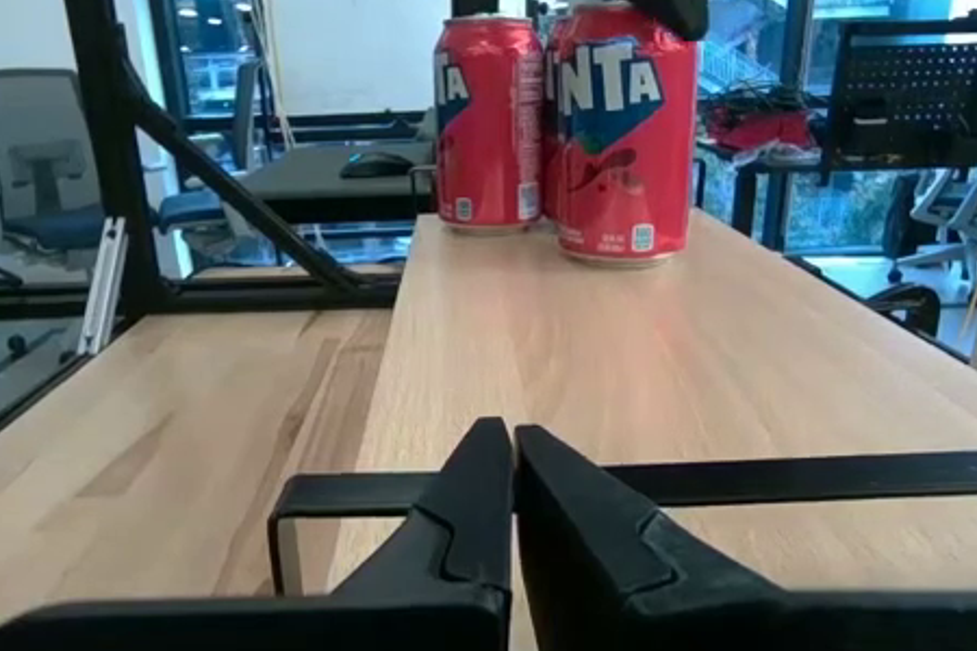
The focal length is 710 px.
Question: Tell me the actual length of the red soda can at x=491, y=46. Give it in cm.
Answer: 11.5

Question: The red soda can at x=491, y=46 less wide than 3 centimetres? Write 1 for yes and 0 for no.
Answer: 0

